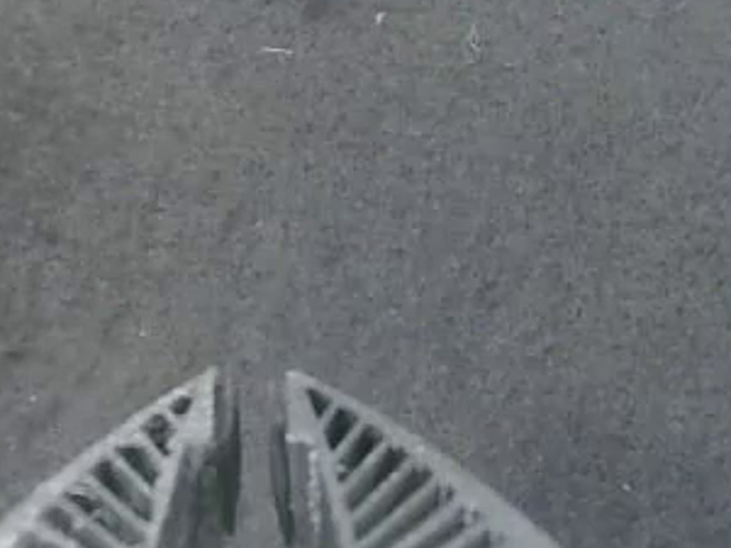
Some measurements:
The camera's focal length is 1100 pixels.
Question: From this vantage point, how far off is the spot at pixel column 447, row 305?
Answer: 212 millimeters

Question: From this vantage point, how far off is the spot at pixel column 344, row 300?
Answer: 213 millimeters

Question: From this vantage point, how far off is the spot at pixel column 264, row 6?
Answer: 249 millimeters

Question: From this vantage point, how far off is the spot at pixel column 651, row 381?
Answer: 205 millimeters

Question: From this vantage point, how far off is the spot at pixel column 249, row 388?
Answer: 204 millimeters

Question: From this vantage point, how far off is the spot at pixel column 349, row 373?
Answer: 205 millimeters

